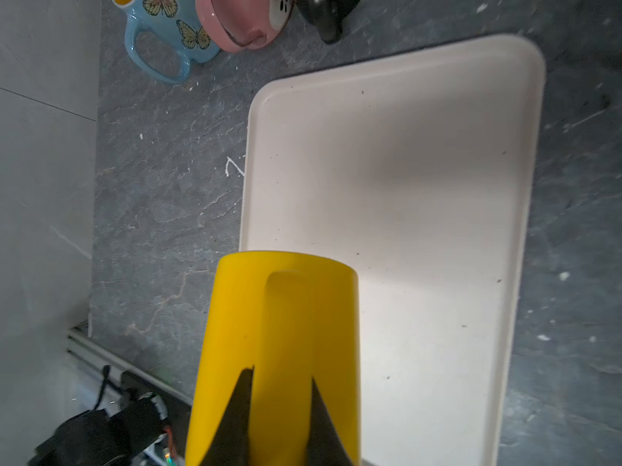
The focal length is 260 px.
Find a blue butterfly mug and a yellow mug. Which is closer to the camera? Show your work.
Blue butterfly mug: pixel (168, 18), depth ~ 29.6 cm
Yellow mug: pixel (275, 411), depth ~ 6.5 cm
Compare the depths: 6.5 < 29.6
Closer: yellow mug
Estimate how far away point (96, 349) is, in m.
0.518
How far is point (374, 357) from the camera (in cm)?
26.4
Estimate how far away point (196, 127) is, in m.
0.389
